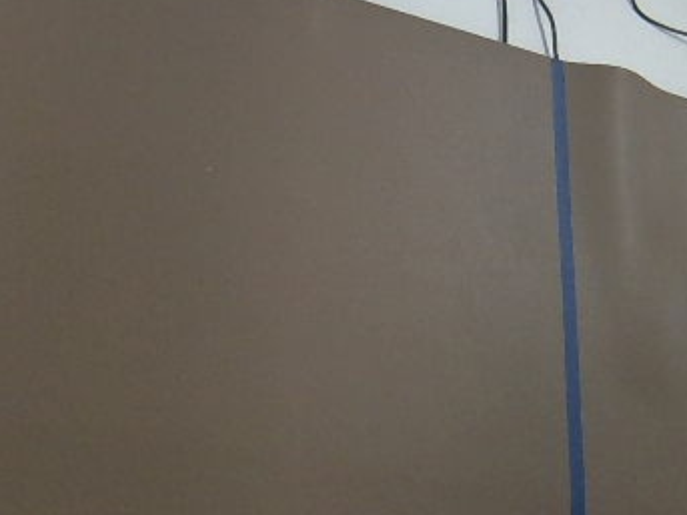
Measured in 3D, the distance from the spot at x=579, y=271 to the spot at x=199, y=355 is 268 mm.
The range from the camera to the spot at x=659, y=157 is 687 mm.
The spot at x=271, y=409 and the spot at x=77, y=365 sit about 107 mm from each other.
